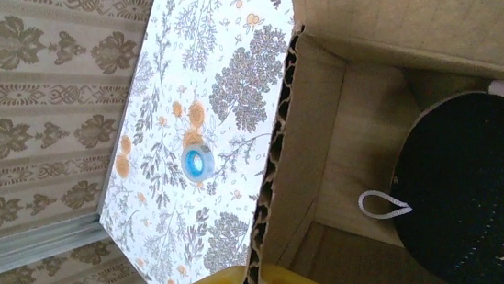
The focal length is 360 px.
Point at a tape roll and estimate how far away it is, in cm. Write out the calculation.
Position in the image: (197, 159)
Endpoints: (194, 144), (201, 181)
Size in pixels = √((201 − 194)² + (181 − 144)²) = 38 px
Real size ≈ 4.9 cm
Depth = focal length × real size / size in pixels = 360 × 4.9 / 38 = 46.4 cm
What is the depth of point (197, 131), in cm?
47.5
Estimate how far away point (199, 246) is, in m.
0.503
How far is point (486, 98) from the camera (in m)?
0.165
